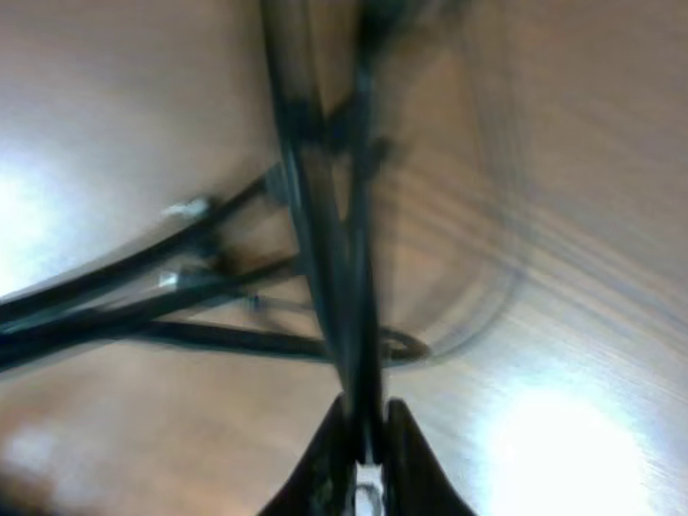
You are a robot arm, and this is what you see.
camera depth of point <66, 20> (millimeters) ... 247
farther one between point <341, 225> and point <301, 476> ... point <341, 225>
camera-to-point <23, 165> distance (millimeters) ... 271
point <201, 409> depth value (millimeters) ... 305
point <449, 304> depth estimate (millimeters) ... 264
point <632, 295> z distance from camera (millimeters) ... 250
